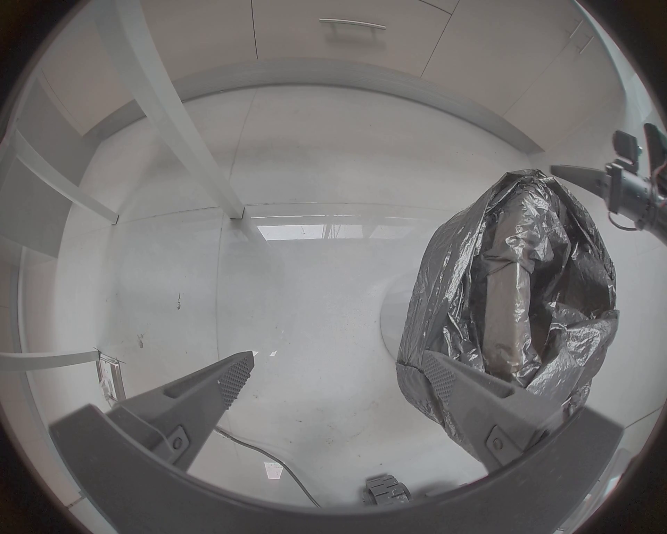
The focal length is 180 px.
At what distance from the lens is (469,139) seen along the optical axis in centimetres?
46.7

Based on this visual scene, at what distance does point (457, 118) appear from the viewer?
488mm

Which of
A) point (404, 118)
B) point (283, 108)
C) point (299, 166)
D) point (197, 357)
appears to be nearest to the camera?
point (197, 357)

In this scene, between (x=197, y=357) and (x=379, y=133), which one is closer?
(x=197, y=357)

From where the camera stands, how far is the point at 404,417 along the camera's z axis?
27.5 cm

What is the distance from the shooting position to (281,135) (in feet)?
1.185

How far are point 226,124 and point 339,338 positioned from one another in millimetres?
579

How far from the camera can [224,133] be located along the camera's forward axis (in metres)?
0.346

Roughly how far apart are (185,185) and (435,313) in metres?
0.491

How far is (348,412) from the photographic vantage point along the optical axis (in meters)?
0.266

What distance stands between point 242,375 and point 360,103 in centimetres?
65.7

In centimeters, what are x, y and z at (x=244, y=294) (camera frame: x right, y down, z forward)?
(-15.2, 4.5, 28.5)

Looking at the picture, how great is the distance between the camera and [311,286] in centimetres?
30.2

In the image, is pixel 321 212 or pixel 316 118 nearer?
pixel 321 212

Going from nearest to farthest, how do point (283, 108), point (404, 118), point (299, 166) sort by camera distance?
1. point (299, 166)
2. point (283, 108)
3. point (404, 118)

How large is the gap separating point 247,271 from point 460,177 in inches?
22.87

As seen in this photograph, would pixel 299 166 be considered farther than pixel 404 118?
No

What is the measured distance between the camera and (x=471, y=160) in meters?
0.438

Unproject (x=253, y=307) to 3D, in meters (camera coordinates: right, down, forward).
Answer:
(-0.134, 0.067, 0.283)

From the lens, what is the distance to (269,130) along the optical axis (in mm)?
361

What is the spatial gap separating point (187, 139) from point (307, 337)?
12.23 inches

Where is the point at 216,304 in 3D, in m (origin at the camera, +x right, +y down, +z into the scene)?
(-0.203, 0.063, 0.275)

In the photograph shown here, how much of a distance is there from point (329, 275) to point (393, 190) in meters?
0.234
